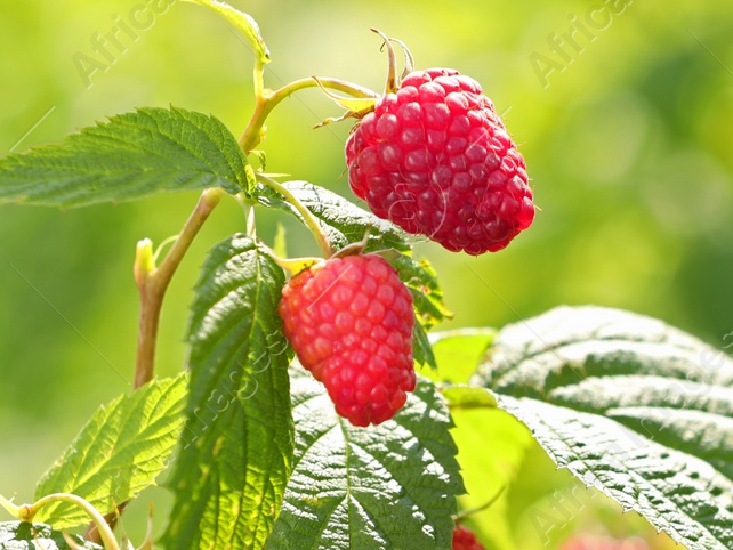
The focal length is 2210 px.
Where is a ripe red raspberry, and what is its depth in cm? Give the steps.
Pixel: (441, 163)
Endpoints: (377, 104), (517, 232)
Apparent span = √((517 - 377)² + (232 - 104)²) = 190 px
Real span ≈ 2.2 cm
Depth = focal length · real span / apparent span = 2210 · 2.2 / 190 = 25.6 cm
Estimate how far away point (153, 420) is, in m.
0.255
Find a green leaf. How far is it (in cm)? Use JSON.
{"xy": [225, 441], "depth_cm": 23.2}
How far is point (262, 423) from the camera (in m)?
0.234
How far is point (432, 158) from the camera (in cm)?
24.8
